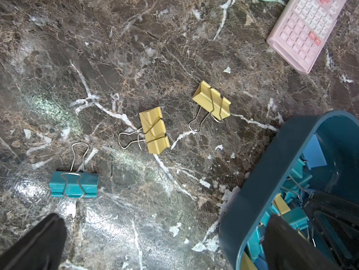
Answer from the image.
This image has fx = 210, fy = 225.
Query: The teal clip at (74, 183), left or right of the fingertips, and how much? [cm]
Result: left 9.6 centimeters
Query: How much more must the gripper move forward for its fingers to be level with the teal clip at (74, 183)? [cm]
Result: 10.5 centimeters
